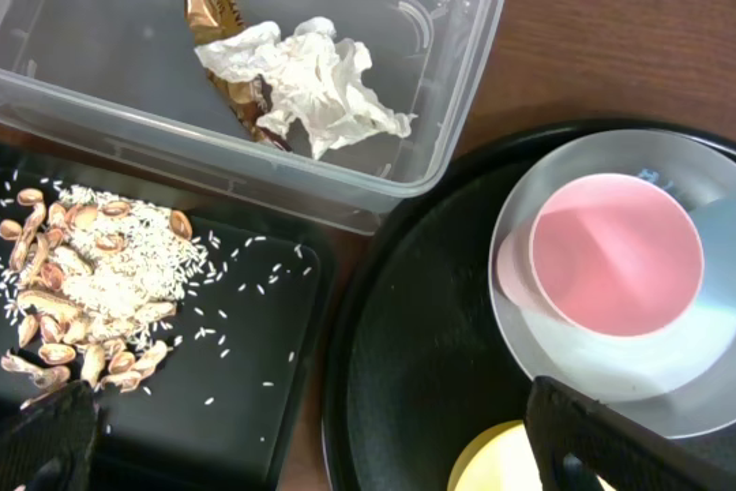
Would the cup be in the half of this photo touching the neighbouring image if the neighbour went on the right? yes
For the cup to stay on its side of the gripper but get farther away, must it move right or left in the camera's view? right
